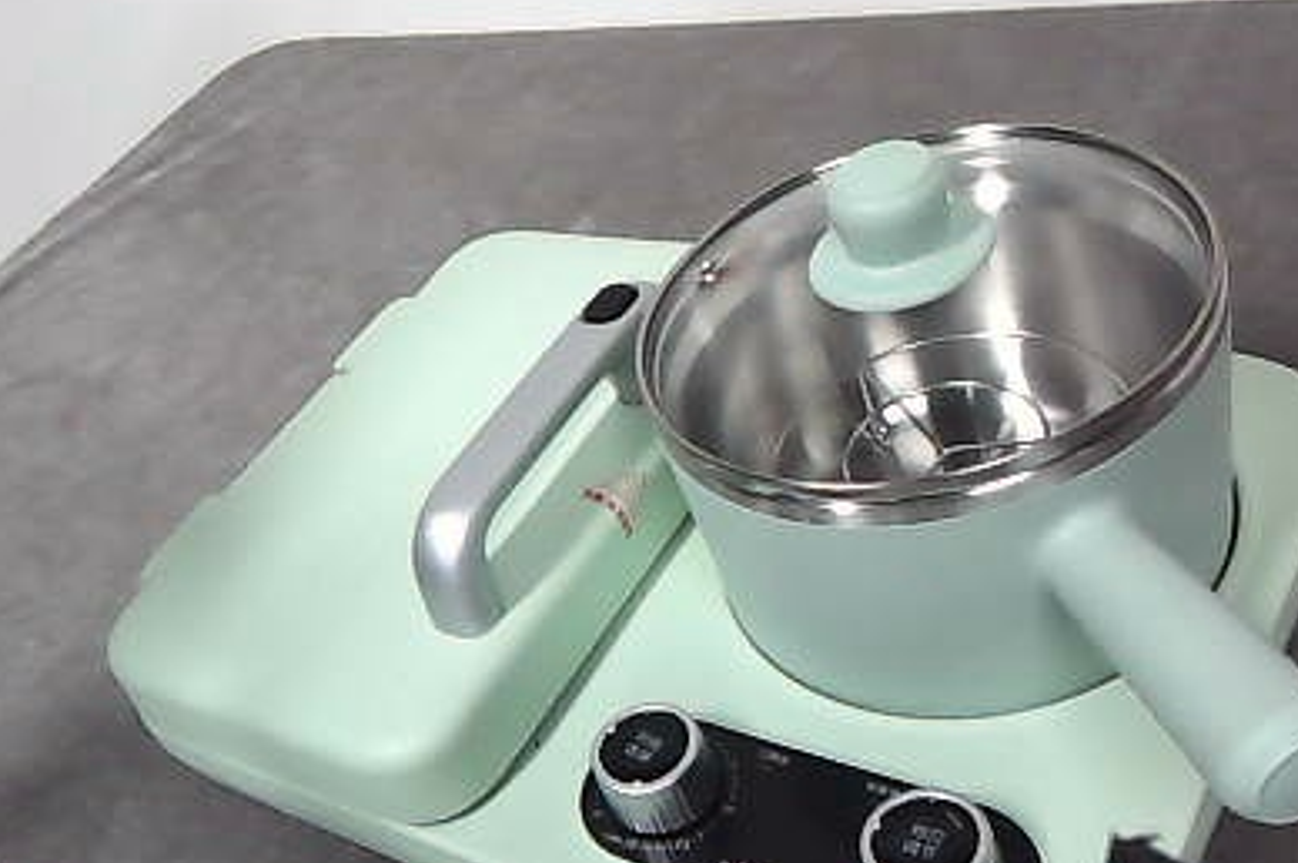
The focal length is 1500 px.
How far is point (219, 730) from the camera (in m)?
0.49
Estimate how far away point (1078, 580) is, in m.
0.37
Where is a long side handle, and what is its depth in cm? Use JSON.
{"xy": [459, 590], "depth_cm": 45.5}
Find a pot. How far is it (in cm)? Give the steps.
Pixel: (928, 379)
Edge pixels: (872, 708), (1007, 128)
Size in pixels = sqrt((1007 - 872)^2 + (708 - 128)^2) = 596 px
True size ≈ 17.1 cm
Distance from the camera = focal length * true size / size in pixels = 1500 * 17.1 / 596 = 43.0 cm
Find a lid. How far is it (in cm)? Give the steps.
Pixel: (951, 319)
Edge pixels: (655, 413), (1215, 231)
Size in pixels = sqrt((1215 - 655)^2 + (413 - 231)^2) = 589 px
True size ≈ 15.2 cm
Distance from the camera = focal length * true size / size in pixels = 1500 * 15.2 / 589 = 38.7 cm
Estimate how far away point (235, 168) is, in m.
0.98
